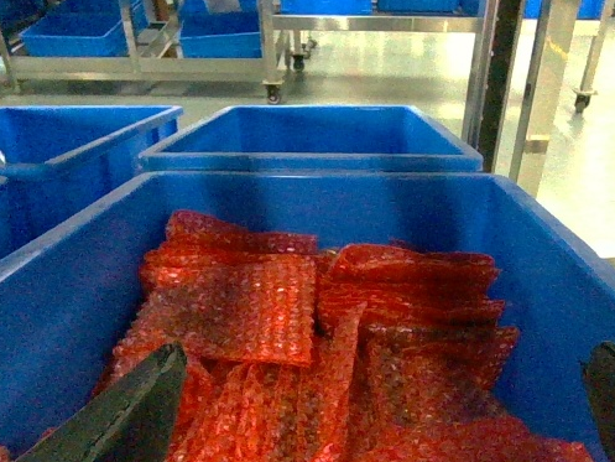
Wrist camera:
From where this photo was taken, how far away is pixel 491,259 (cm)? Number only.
40.3

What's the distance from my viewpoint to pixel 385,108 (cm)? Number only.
91.9

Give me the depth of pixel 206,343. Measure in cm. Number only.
33.8

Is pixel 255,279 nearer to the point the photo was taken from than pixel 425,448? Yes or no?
no

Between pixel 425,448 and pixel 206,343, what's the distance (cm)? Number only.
16.5

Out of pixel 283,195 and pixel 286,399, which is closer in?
pixel 286,399

